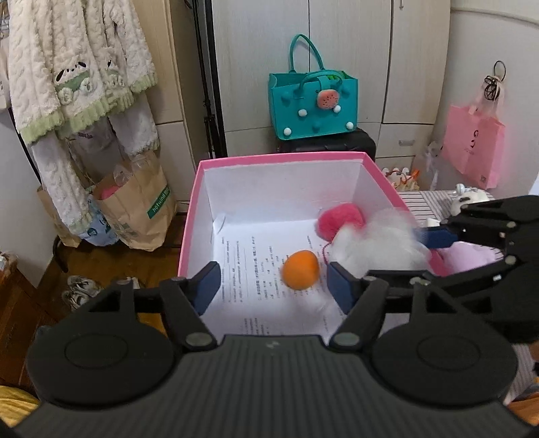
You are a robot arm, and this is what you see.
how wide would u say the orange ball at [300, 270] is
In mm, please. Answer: ~45mm
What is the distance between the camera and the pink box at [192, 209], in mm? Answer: ~226mm
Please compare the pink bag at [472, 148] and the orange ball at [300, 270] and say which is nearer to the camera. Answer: the orange ball
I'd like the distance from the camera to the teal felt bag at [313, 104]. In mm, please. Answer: ~760mm
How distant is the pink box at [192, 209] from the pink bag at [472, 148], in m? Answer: ~1.053m
